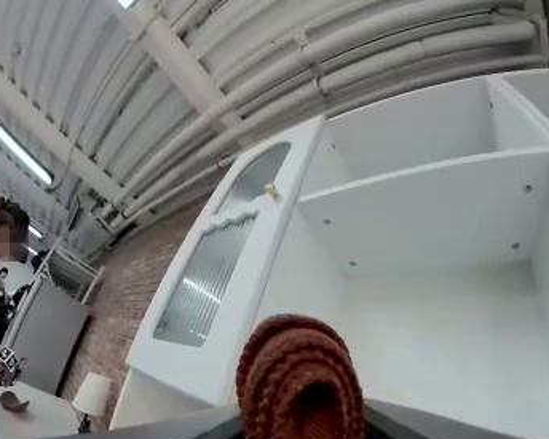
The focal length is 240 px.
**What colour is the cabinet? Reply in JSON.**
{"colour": "white"}

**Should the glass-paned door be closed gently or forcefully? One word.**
Gently

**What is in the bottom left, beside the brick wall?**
a small table lamp

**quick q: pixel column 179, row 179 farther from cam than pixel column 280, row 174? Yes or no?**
yes

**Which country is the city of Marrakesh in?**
Morocco

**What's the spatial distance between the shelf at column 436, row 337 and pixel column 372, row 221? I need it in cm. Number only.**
23.5

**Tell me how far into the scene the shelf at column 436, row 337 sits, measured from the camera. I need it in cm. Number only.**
32.0

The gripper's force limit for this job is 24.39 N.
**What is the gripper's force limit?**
The gripper's force limit is 24.39 N.

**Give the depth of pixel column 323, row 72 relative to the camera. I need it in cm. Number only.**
115.4

